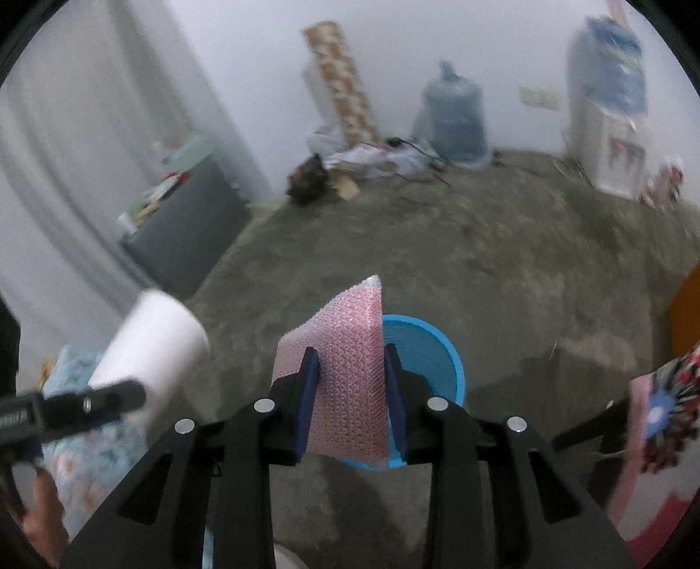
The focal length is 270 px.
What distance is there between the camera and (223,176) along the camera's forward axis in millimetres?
1118

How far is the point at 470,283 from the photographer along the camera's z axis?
665 millimetres

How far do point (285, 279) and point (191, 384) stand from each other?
0.509 meters

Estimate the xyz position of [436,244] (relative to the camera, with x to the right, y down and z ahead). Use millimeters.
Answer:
(273, -138, 791)

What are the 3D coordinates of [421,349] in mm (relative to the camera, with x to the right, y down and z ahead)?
(126, 103, 444)

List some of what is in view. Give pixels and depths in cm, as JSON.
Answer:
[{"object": "blue plastic bin", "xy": [431, 350], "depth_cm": 41.8}, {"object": "pink bubble-wrap sheet", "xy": [346, 377], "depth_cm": 10.7}]

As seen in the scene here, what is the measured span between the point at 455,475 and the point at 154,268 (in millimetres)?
1230

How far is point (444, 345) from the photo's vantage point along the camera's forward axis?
14.64 inches

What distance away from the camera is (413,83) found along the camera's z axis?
0.965 m

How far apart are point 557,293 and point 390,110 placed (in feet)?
3.747

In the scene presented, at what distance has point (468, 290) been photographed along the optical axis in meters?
0.654

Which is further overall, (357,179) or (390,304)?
(357,179)

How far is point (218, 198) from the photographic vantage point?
1124 millimetres

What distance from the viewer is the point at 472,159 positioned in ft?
3.244

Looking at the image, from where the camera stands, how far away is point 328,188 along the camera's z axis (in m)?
1.228

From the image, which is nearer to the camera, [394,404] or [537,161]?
[394,404]

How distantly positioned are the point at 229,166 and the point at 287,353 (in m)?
1.380
